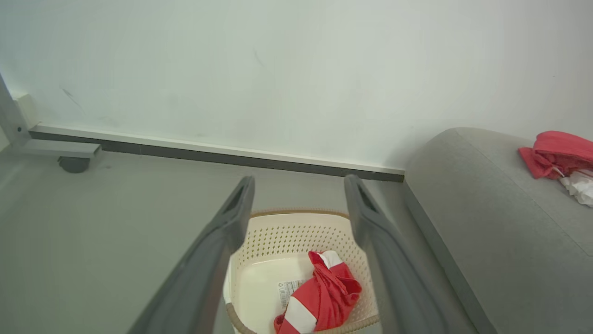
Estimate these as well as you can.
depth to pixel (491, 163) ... 518 mm
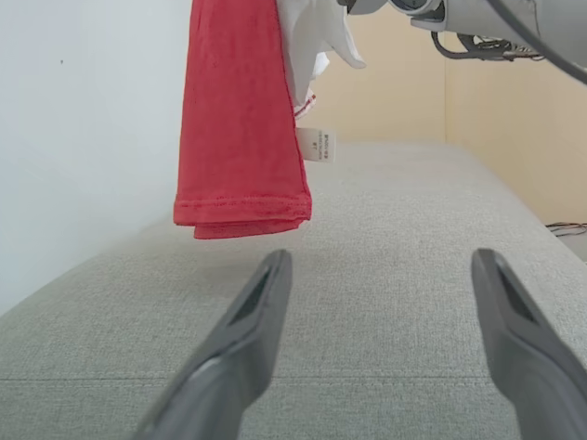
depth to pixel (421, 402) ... 234 mm
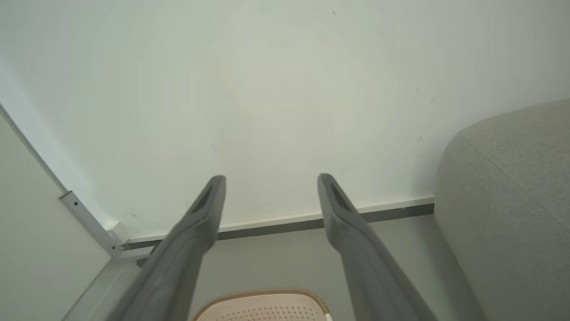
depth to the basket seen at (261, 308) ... 482 mm
